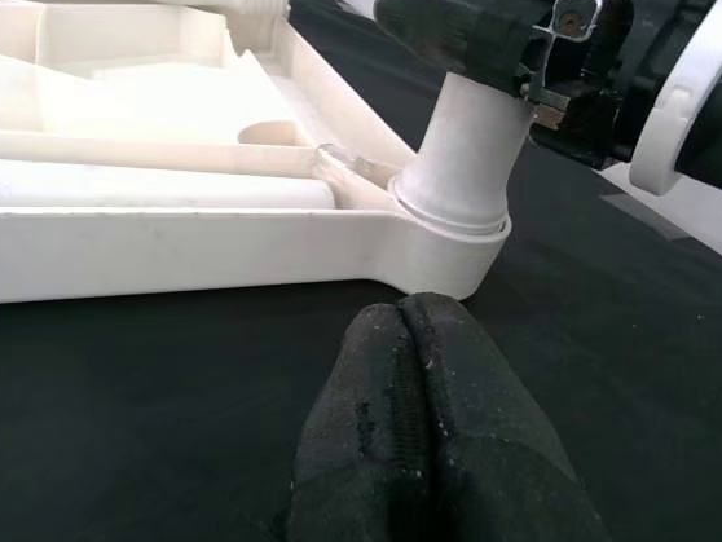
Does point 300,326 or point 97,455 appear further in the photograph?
point 300,326

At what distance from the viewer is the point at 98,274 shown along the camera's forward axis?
0.636 feet

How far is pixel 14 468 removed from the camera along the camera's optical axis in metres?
0.15

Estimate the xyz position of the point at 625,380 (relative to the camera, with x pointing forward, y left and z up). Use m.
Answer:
(0.240, -0.119, -0.050)

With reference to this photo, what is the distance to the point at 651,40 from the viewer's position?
0.15m

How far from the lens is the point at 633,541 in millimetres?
175

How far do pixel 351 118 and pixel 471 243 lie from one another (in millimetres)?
134

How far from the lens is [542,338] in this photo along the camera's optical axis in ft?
0.82

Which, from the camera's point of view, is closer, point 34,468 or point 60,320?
point 34,468

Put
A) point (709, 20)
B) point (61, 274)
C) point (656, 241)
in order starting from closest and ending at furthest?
point (709, 20) → point (61, 274) → point (656, 241)

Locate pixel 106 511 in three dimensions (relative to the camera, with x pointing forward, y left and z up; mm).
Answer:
(145, 68, -64)

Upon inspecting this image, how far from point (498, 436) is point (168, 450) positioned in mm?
130

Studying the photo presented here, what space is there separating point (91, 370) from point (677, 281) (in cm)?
32.7

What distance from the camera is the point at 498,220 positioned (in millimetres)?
231

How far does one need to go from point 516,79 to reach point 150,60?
0.966 feet

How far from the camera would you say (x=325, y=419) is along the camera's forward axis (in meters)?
0.07

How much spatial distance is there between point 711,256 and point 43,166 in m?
0.41

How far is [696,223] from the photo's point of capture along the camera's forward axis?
41.8 centimetres

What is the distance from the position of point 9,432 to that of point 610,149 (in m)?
0.20

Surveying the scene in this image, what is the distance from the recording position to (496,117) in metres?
0.19

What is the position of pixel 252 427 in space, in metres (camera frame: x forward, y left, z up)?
(0.175, 0.035, -0.051)

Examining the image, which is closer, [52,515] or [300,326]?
[52,515]

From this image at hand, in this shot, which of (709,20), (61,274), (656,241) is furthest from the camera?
(656,241)
